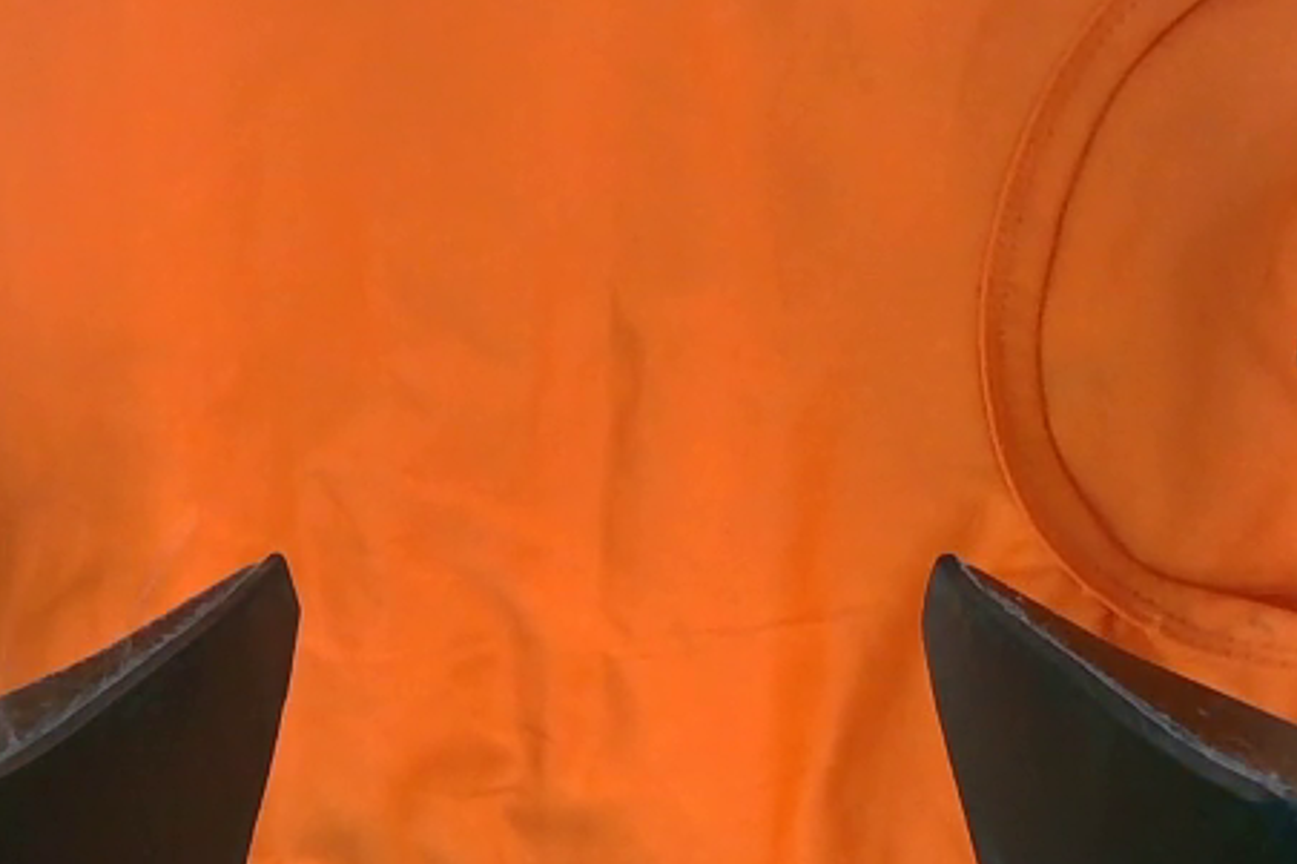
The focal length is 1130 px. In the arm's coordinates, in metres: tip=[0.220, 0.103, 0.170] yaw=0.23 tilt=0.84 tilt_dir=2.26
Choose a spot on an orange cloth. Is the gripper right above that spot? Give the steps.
Orange cloth: pixel (621, 199)
Spot straight below the gripper: (878, 437)
Gap right in the picture ≈ -0.073 m
Gap up in the picture ≈ 0.063 m
Picture right, in the arm's axes = (cos(yaw), sin(yaw)) = (cos(0.23), sin(0.23)) = (0.974, 0.228)
Picture up, in the arm's axes = (-sin(yaw), cos(yaw)) = (-0.228, 0.974)
Move = gap right × picture right + gap up × picture up = -0.073 × (0.974, 0.228) + 0.063 × (-0.228, 0.974) = (-0.085, 0.045) m
Target = tip + move = (0.220, 0.103) + (-0.085, 0.045) = (0.135, 0.148) m
Length of the move = √((-0.085)² + 0.045²) = 0.096 m
Lined up (within 0.02 m)? 0.096 ≥ 0.02, so no
